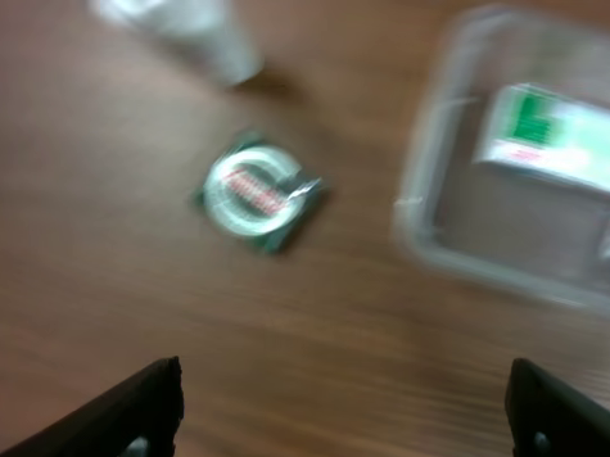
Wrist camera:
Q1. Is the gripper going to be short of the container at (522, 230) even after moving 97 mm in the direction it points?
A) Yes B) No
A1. A

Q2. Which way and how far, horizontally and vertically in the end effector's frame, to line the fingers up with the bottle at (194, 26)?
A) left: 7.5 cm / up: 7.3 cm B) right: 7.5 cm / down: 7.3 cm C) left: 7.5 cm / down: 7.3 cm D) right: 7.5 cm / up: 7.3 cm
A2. A

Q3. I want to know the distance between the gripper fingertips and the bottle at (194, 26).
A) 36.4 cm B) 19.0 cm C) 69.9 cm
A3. B

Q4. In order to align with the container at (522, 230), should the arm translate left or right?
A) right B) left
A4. A

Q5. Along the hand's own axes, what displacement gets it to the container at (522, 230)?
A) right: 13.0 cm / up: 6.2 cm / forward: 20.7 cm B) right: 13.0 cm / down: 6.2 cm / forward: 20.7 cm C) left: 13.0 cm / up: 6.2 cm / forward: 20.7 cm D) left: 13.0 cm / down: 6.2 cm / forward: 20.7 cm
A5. B

